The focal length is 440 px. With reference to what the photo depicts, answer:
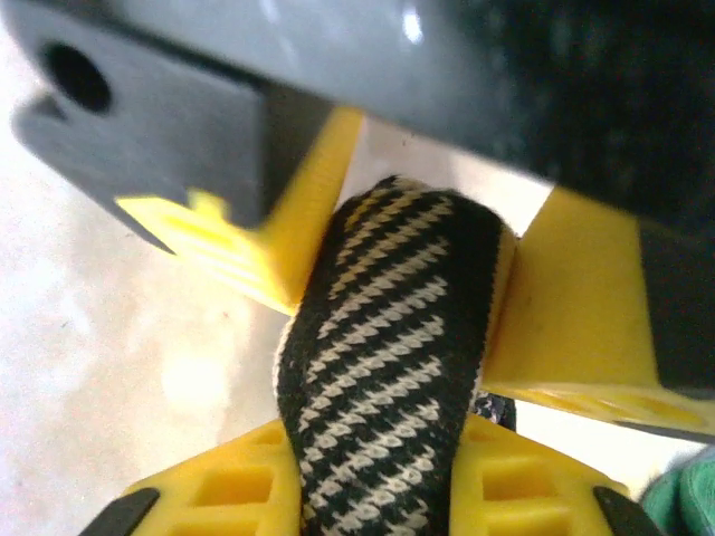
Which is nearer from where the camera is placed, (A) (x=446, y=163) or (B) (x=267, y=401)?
(B) (x=267, y=401)

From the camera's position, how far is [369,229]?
7.1 cm

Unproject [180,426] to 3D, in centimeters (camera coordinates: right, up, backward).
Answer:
(-3.9, -3.4, -9.7)

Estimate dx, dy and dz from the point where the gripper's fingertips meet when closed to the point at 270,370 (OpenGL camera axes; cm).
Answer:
(-2.2, 1.2, -1.4)

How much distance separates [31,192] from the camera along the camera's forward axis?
8.8 cm

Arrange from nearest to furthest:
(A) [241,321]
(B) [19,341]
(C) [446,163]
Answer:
(B) [19,341] → (A) [241,321] → (C) [446,163]

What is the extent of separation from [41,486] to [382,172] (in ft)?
0.353

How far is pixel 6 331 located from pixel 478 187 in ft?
0.428

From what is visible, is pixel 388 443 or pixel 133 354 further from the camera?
pixel 133 354

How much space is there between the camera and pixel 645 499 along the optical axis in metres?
0.169

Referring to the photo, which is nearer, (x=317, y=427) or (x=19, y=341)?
(x=317, y=427)

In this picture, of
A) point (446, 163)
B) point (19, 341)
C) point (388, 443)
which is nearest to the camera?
point (388, 443)

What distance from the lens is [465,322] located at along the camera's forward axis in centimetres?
6.4

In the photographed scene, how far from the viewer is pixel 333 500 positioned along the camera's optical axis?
59 millimetres

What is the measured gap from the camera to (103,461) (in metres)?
0.089

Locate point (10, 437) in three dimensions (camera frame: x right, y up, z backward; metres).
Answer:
(-0.066, -0.031, -0.083)

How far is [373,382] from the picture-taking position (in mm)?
64

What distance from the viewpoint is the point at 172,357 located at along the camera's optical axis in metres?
0.097

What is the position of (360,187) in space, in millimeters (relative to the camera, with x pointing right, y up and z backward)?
(1, 24, -124)

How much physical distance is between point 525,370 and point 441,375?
0.037 feet

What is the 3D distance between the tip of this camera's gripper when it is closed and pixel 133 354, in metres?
0.052

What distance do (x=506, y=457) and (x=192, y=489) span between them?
4.8cm

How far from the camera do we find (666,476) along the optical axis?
176 millimetres

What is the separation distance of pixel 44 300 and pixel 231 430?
0.048m

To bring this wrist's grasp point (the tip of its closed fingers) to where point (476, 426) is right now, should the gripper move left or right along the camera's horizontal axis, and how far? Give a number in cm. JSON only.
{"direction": "right", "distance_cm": 2.1}

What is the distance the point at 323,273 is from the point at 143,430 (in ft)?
0.183

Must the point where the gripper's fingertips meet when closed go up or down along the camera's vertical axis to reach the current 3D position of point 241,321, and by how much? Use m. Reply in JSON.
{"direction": "up", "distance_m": 0.024}
